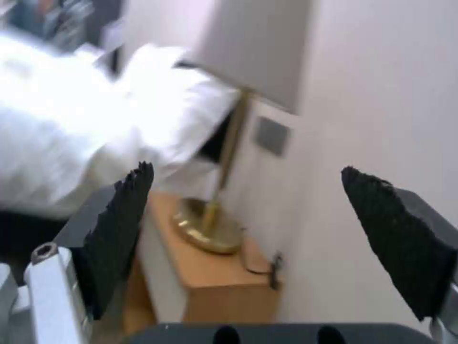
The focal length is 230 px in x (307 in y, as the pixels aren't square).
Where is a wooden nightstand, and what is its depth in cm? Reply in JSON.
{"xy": [194, 285], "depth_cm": 51.8}
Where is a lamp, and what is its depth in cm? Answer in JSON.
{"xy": [252, 46], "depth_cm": 53.8}
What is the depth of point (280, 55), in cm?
55.0
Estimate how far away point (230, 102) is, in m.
1.054
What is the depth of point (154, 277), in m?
0.673
